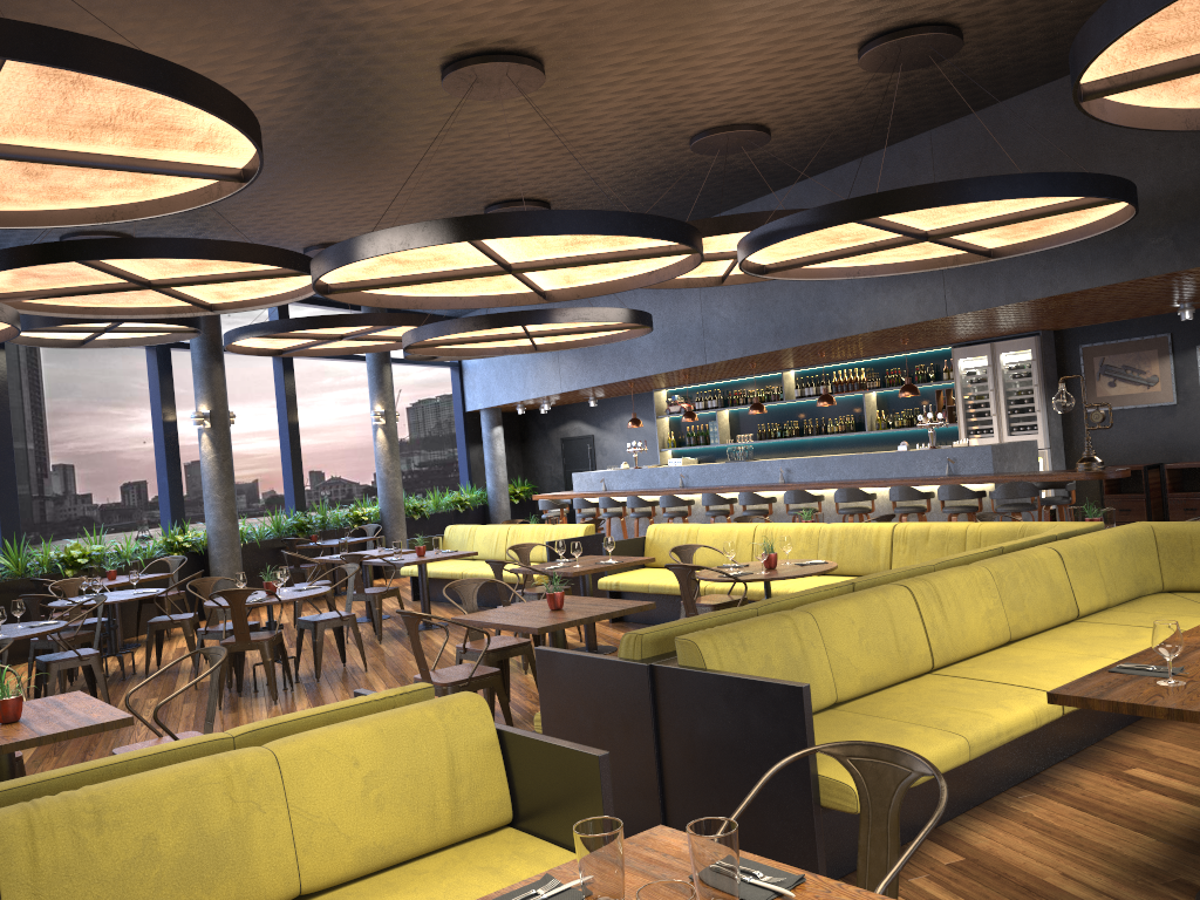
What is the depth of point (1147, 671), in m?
3.619
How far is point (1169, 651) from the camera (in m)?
3.409
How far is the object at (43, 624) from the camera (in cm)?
789.6
